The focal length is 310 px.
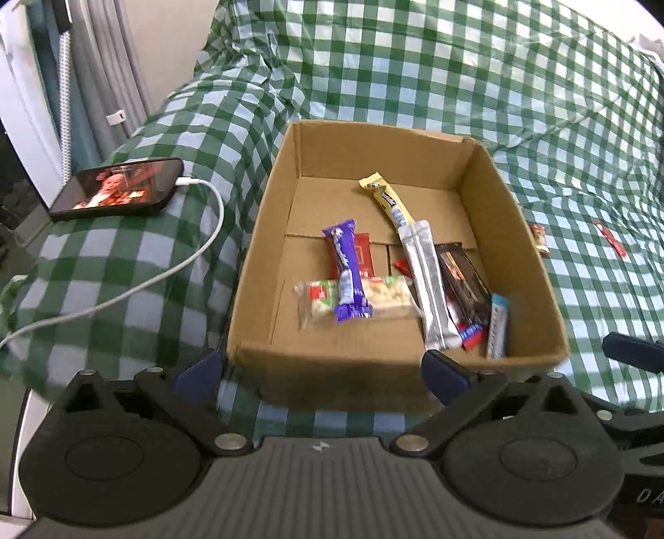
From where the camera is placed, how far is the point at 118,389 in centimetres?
7.6

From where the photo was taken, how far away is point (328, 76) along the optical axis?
0.523 meters

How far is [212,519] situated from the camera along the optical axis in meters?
0.036

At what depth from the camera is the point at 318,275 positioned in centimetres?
36.3

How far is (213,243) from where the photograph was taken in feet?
1.047

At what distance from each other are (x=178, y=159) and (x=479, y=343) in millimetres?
381

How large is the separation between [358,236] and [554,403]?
1.103 feet

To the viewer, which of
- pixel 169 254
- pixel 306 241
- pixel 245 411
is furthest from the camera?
pixel 306 241

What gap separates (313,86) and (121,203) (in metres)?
0.465

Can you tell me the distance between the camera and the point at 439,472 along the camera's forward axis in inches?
1.92

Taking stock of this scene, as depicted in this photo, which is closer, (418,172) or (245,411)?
(245,411)

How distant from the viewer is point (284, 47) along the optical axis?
0.489m

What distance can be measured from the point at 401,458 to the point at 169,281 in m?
0.248

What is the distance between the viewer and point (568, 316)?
34.9 centimetres

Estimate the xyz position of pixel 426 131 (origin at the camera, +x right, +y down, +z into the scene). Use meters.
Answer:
(0.151, -0.212, 0.395)

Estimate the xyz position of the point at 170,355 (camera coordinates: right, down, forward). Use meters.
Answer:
(-0.130, 0.067, 0.235)

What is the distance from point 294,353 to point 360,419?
0.145 metres

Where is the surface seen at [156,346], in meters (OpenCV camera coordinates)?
(-0.136, 0.057, 0.221)

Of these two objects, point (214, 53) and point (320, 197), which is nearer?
point (320, 197)

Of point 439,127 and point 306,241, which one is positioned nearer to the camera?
point 306,241

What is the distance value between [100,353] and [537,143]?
814 millimetres

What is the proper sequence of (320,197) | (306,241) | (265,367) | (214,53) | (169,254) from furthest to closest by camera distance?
(214,53) → (320,197) → (306,241) → (169,254) → (265,367)

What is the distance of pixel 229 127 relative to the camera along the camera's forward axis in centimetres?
38.3
